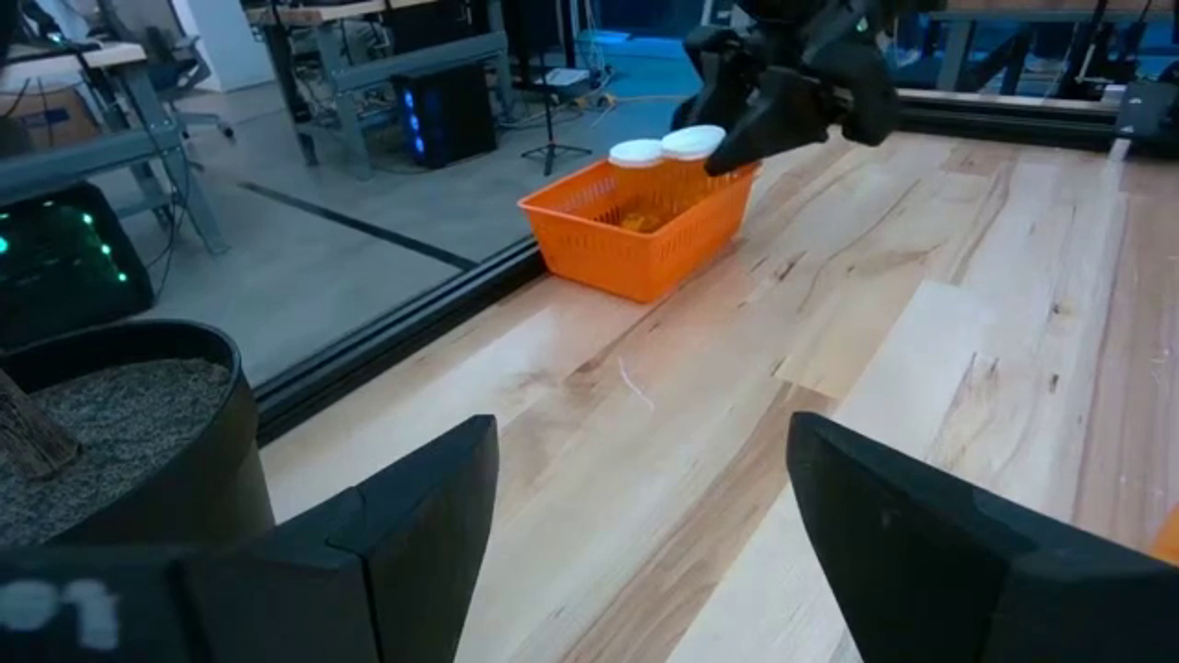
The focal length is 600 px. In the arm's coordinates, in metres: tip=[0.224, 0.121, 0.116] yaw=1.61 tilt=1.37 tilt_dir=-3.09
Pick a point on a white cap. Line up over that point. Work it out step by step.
White cap: pixel (689, 144)
Going straight down, the gripper lands: below the image
Offset right in the image ≈ 0.052 m
Offset up in the image ≈ 0.333 m
Image right, in the arm's axes = (cos(yaw), sin(yaw)) = (cos(1.61), sin(1.61)) = (-0.039, 0.999)
Image up, in the arm's axes = (-sin(yaw), cos(yaw)) = (-0.999, -0.039)
Move = offset right * image right + offset up * image up = 0.052 * (-0.039, 0.999) + 0.333 * (-0.999, -0.039) = (-0.335, 0.039) m
New position = tip + move = (0.224, 0.121) + (-0.335, 0.039) = (-0.111, 0.160) m
Length of the move = sqrt((-0.335)^2 + 0.039^2) = 0.337 m
Lined up before moving (within 0.02 m)? 0.337 >= 0.02, so no
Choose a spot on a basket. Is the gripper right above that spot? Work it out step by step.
Basket: pixel (632, 264)
Going straight down, the gripper lands: below the image
Offset right in the image ≈ 0.008 m
Offset up in the image ≈ 0.259 m
Image right, in the arm's axes = (cos(yaw), sin(yaw)) = (cos(1.61), sin(1.61)) = (-0.039, 0.999)
Image up, in the arm's axes = (-sin(yaw), cos(yaw)) = (-0.999, -0.039)
Move = offset right * image right + offset up * image up = 0.008 * (-0.039, 0.999) + 0.259 * (-0.999, -0.039) = (-0.259, -0.002) m
New position = tip + move = (0.224, 0.121) + (-0.259, -0.002) = (-0.035, 0.119) m
Length of the move = sqrt((-0.259)^2 + (-0.002)^2) = 0.259 m
Lined up (within 0.02 m)? 0.259 >= 0.02, so no
